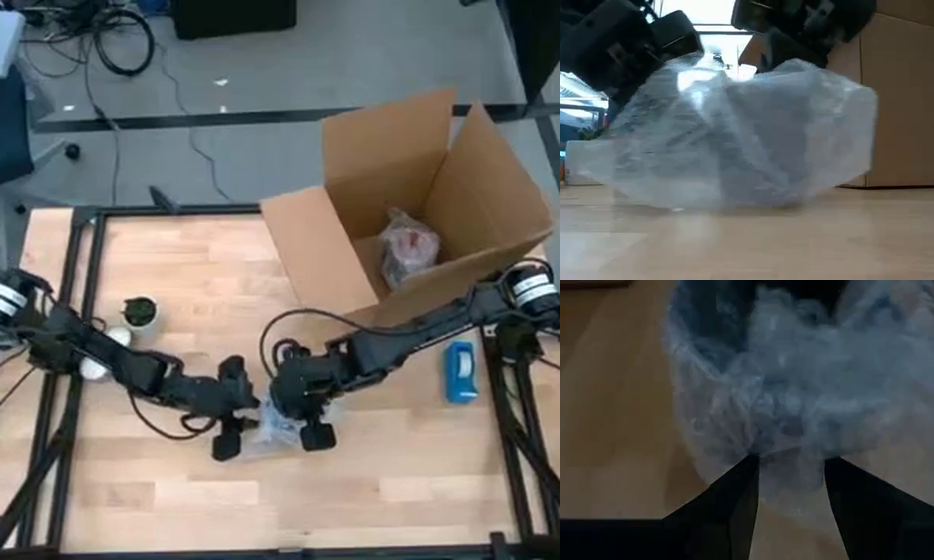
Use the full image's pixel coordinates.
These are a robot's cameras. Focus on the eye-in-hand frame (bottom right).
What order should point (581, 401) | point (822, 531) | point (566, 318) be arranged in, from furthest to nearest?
1. point (566, 318)
2. point (581, 401)
3. point (822, 531)

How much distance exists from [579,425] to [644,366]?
0.06 meters

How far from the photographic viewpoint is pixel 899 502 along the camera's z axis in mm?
61

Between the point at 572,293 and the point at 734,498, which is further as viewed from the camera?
the point at 572,293

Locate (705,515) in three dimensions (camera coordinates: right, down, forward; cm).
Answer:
(-1.0, 2.2, 5.9)

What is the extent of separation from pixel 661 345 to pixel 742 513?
0.18 metres

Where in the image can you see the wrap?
(784, 463)

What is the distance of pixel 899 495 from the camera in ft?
0.21

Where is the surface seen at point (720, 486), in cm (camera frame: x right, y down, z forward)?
(-0.8, 2.0, 7.5)

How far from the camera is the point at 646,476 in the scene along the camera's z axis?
0.15 meters

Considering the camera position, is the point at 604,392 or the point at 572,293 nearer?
the point at 604,392

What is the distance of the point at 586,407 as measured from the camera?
0.18m

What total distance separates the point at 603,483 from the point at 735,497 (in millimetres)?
116

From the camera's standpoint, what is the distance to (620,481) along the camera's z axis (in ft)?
0.50

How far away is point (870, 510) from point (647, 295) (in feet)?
0.87

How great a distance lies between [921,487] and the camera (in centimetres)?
16.4

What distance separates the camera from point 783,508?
0.15 m

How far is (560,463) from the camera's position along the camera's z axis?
15.5cm
